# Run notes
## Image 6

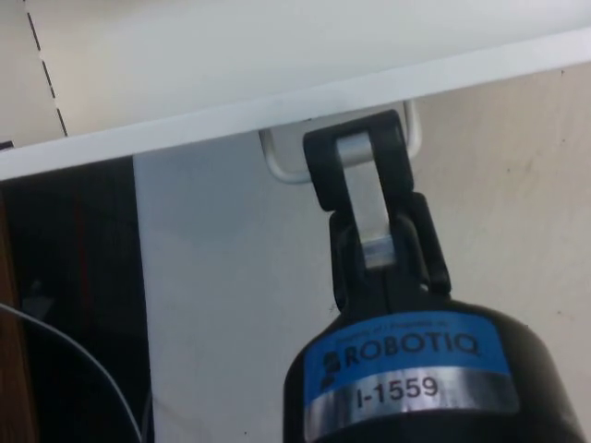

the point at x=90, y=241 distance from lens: 1.620 m.
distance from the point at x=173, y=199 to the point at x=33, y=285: 1.283 m.
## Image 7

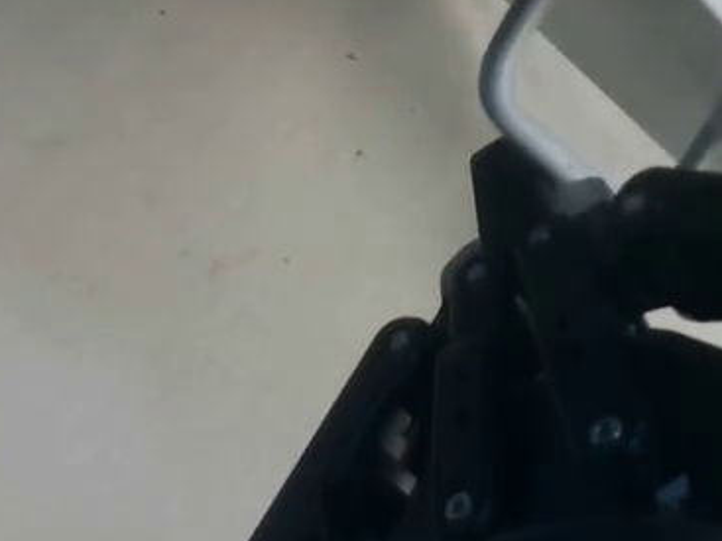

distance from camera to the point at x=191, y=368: 0.564 m.
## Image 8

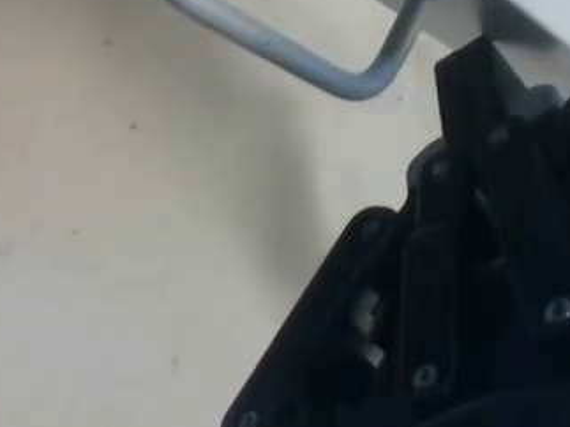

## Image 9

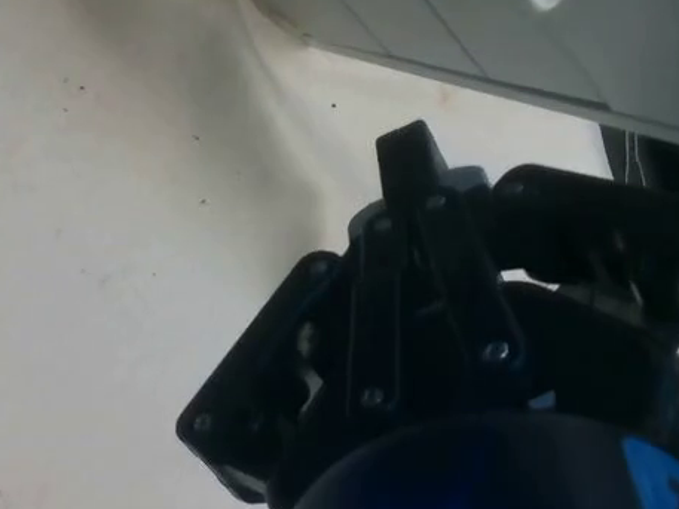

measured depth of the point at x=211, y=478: 0.715 m.
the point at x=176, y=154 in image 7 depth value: 0.523 m.
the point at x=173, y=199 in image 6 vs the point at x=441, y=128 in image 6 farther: The point at x=173, y=199 in image 6.
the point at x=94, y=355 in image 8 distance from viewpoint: 0.585 m.
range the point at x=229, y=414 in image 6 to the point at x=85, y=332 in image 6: 1.173 m.
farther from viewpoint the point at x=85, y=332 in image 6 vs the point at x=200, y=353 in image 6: The point at x=85, y=332 in image 6.
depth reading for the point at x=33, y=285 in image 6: 1.705 m.
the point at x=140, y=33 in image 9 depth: 0.556 m.
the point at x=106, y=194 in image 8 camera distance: 0.554 m.
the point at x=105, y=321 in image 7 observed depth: 0.531 m.
